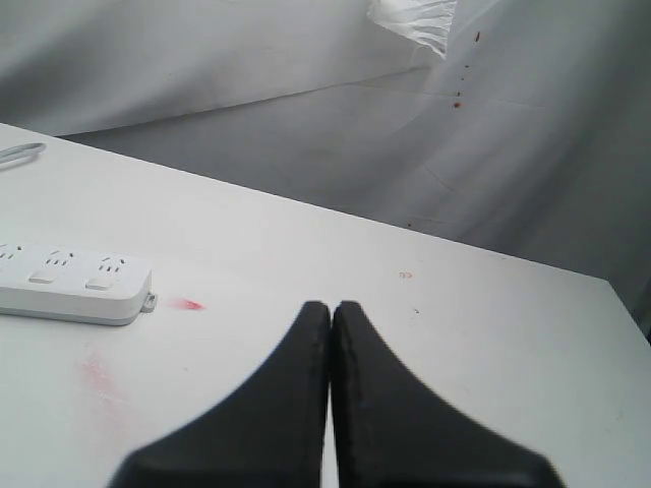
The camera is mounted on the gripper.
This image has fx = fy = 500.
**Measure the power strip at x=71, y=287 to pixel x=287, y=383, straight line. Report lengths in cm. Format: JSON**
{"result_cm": 37.5}

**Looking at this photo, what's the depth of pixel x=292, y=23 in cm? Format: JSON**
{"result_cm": 86.6}

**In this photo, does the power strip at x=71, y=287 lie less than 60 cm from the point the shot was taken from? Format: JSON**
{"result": true}

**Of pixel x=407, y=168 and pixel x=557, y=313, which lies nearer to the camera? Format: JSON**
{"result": "pixel x=557, y=313"}

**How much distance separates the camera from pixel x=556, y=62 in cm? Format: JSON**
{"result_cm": 87.4}

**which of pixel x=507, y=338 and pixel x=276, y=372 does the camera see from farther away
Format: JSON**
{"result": "pixel x=507, y=338"}

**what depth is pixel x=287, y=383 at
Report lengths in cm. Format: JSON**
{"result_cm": 7.8}

